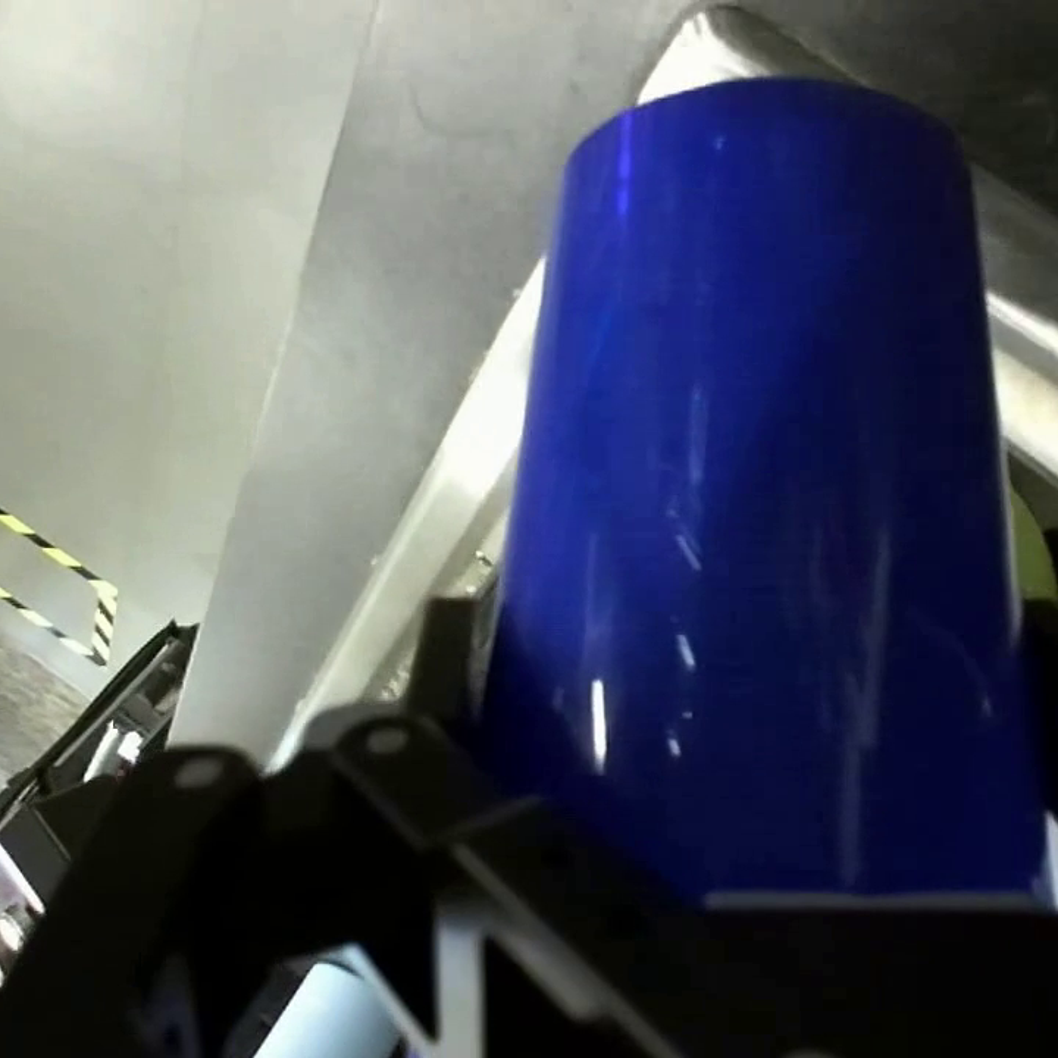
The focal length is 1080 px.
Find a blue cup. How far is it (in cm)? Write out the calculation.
Position in the image: (763, 443)
Endpoints: (516, 491), (1004, 491)
Size in the image = 1004 - 516 = 488 px
Actual size ≈ 6.0 cm
Depth = focal length × actual size / size in the image = 1080 × 6.0 / 488 = 13.3 cm
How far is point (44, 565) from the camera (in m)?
2.412
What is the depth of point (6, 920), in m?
0.723
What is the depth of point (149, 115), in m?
1.416
